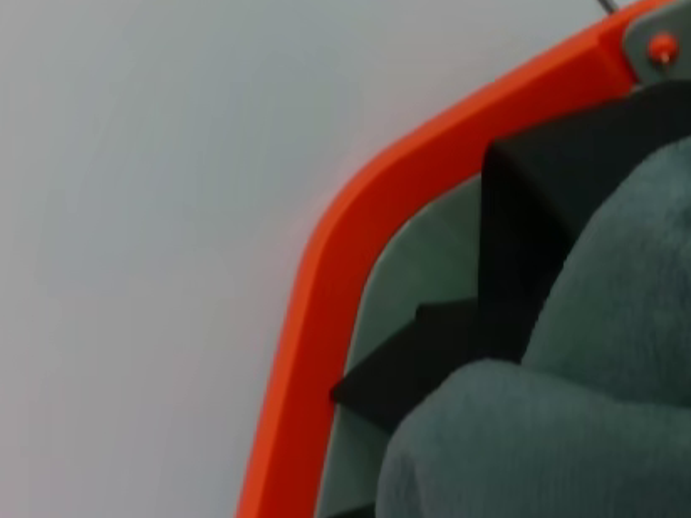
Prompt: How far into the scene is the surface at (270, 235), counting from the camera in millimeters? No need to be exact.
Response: 333 mm.

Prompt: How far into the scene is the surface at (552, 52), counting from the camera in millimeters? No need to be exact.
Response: 302 mm.

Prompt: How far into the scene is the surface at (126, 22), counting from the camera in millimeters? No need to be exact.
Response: 318 mm.

